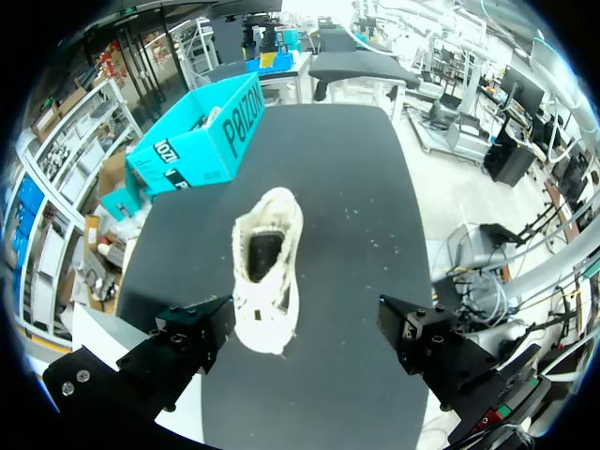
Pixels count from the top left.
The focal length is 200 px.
The depth of the shoe at [268, 268] is 26 centimeters.
The depth of the spot at pixel [403, 96] is 97 centimeters.
The depth of the spot at pixel [248, 70] is 105 centimeters.
The depth of the spot at pixel [180, 288] is 32 centimeters.
The depth of the spot at pixel [375, 319] is 27 centimeters.
The depth of the spot at pixel [148, 206] is 114 centimeters.
The vector from the spot at pixel [248, 70] to the shoe at [268, 268] has a length of 149 centimeters.
The camera's distance to the spot at pixel [322, 236] comes out to 35 centimeters.
